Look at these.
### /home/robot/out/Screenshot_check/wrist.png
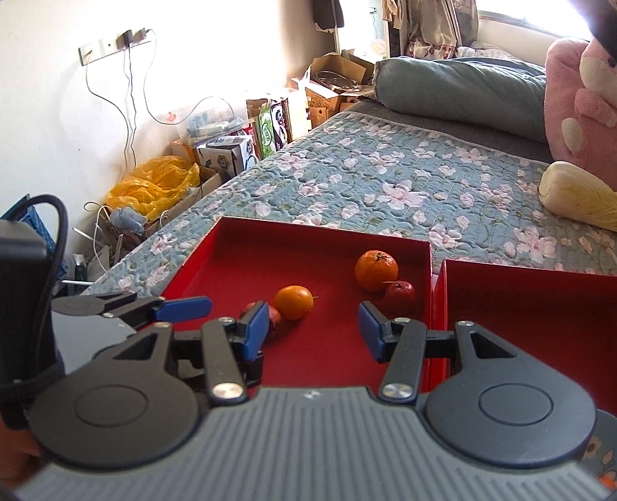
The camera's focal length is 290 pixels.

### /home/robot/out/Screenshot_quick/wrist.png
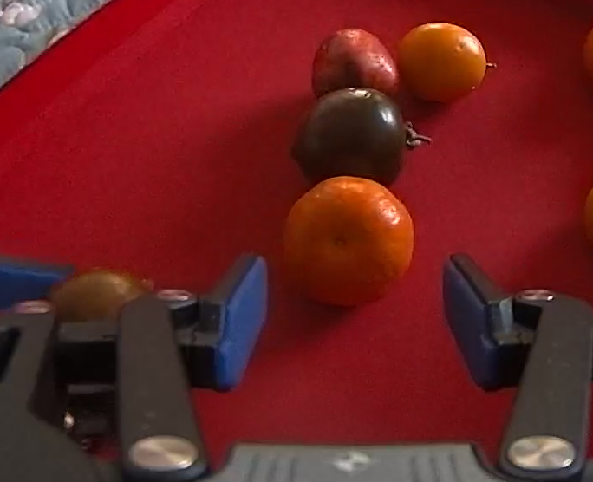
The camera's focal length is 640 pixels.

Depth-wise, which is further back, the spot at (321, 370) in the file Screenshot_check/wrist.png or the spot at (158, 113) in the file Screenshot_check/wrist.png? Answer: spot at (158, 113) in the file Screenshot_check/wrist.png
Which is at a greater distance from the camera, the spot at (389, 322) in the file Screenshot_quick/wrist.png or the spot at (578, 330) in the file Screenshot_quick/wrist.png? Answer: spot at (389, 322) in the file Screenshot_quick/wrist.png
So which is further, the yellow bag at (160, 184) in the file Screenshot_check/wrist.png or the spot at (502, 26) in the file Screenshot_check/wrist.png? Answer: spot at (502, 26) in the file Screenshot_check/wrist.png
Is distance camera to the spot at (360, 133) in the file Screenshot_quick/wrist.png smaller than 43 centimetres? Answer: yep
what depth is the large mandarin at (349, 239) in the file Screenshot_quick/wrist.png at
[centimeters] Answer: 18.7
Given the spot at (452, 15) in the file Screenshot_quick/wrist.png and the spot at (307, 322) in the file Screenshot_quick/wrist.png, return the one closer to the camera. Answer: spot at (307, 322) in the file Screenshot_quick/wrist.png
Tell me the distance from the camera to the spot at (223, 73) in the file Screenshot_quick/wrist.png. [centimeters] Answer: 26.0
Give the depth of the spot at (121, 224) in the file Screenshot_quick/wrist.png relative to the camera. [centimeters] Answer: 22.4
